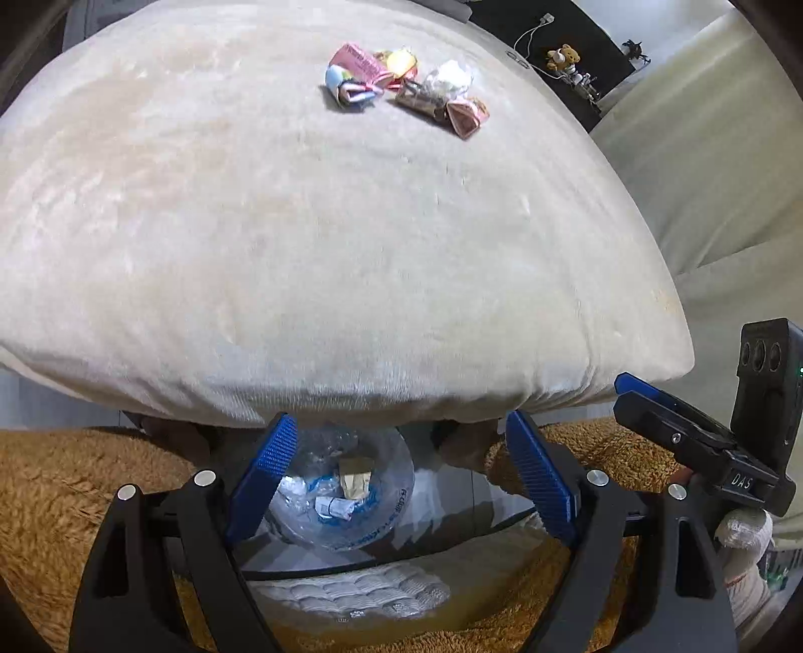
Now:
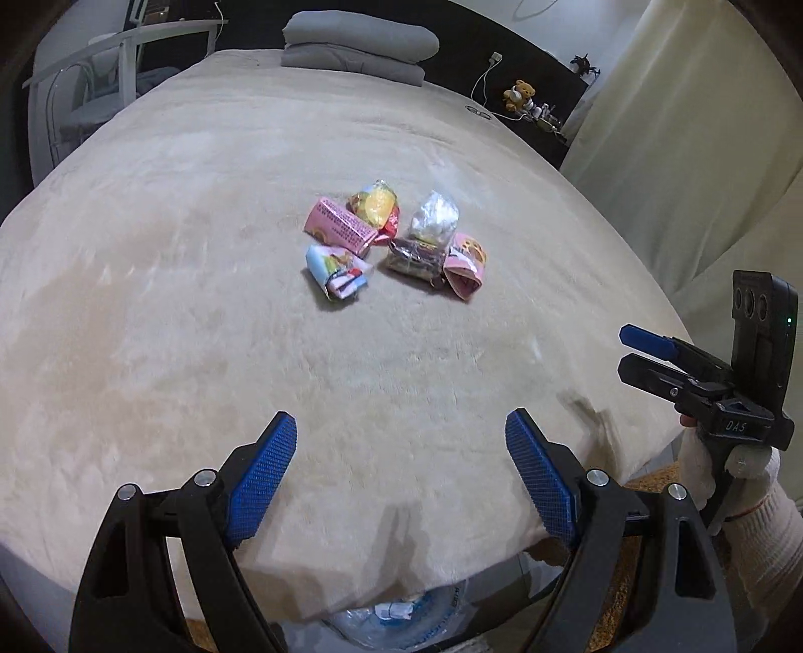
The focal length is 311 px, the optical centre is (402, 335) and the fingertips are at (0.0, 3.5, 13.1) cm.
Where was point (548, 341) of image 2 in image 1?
[540, 207]
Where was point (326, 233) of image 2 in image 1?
[348, 67]
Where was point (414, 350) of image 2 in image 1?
[405, 154]
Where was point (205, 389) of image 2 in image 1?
[204, 139]
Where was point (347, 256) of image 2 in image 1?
[363, 77]
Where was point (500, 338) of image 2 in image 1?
[491, 176]
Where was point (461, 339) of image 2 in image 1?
[453, 161]
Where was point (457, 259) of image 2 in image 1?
[461, 101]
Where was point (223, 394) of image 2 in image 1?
[218, 144]
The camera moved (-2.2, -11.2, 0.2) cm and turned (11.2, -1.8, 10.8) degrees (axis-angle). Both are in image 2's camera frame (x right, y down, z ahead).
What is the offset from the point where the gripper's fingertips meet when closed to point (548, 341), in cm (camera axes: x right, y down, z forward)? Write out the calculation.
Match in image 1: (540, 207)
Lens distortion: too large to triangulate
Depth ≈ 31.2 cm
Right of the camera ≈ 15.9 cm
Down from the camera ≈ 0.7 cm
Offset = (right, down, depth) − fingertips = (15.9, 0.7, 31.2) − (0.0, 3.5, 13.1) = (15.9, -2.8, 18.1) cm
Between the fingers? no
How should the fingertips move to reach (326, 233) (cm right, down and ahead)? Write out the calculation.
Match in image 1: (348, 67)
Lens distortion: too large to triangulate
Depth ≈ 26.4 cm
Right of the camera ≈ -6.8 cm
Down from the camera ≈ -9.2 cm
Offset = (right, down, depth) − fingertips = (-6.8, -9.2, 26.4) − (0.0, 3.5, 13.1) = (-6.8, -12.7, 13.3) cm
Between the fingers? no
